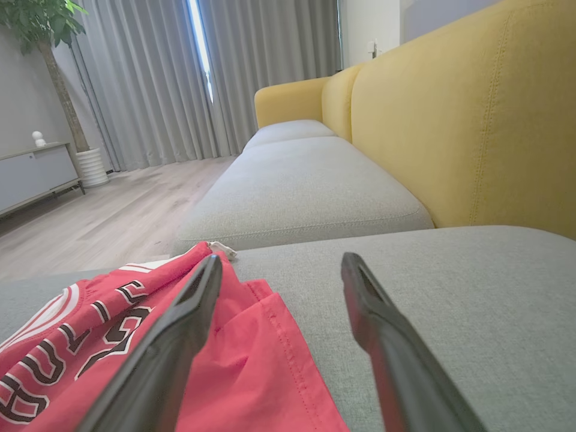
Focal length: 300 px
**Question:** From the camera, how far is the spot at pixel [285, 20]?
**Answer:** 3.205m

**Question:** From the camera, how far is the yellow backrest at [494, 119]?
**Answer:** 0.484m

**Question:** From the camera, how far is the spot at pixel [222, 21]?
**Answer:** 3.208m

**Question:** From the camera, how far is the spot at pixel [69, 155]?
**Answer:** 2.598m

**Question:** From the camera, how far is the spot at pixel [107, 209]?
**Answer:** 2.136m

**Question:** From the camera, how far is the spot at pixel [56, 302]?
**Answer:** 0.341m

